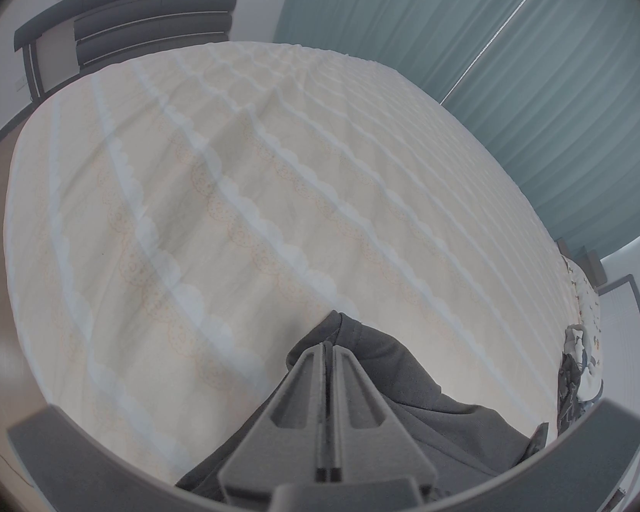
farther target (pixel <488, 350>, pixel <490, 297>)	Pixel <490, 297>
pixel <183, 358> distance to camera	102 millimeters
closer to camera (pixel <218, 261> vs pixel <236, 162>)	Pixel <218, 261>
